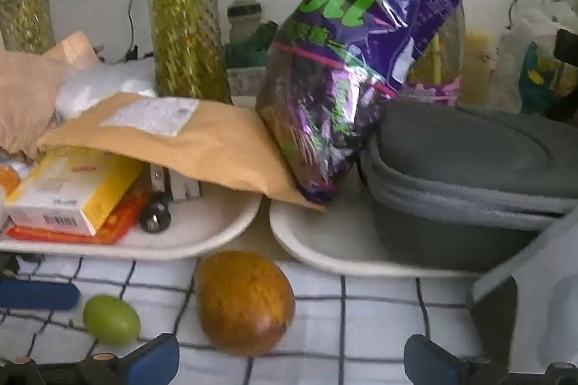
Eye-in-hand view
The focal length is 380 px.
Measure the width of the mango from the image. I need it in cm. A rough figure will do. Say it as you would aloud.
Five centimetres.
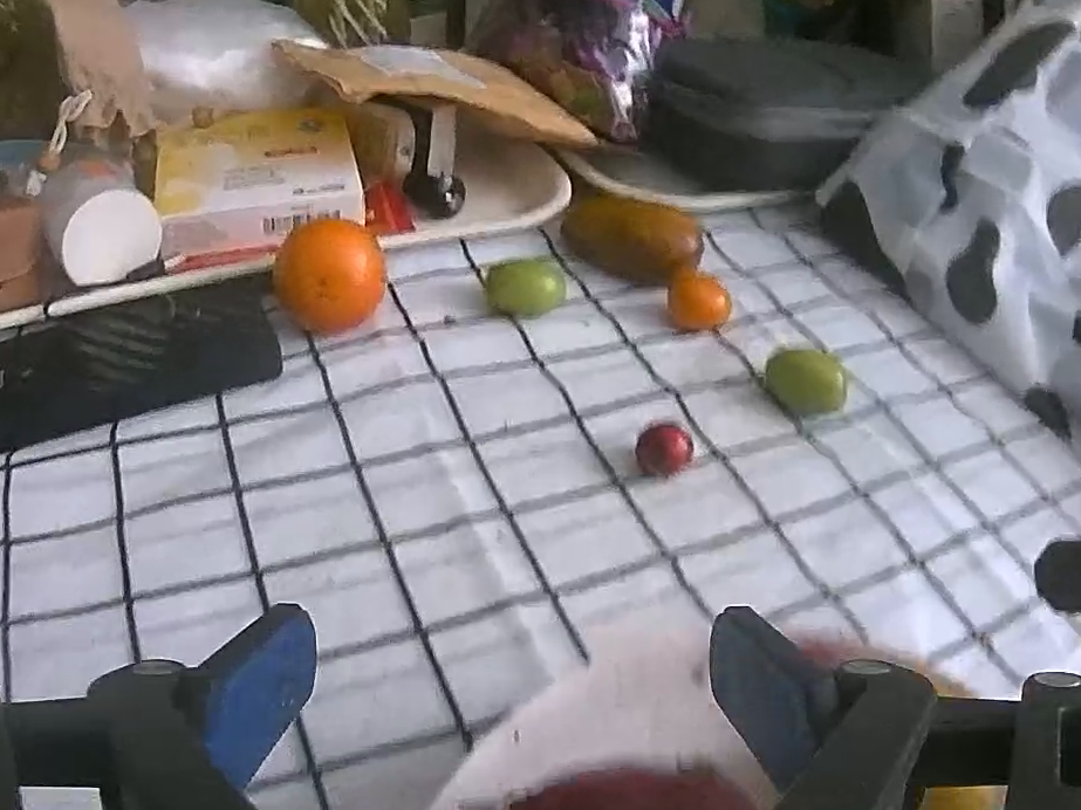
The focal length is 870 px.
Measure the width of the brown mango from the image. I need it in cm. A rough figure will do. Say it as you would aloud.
Four centimetres.
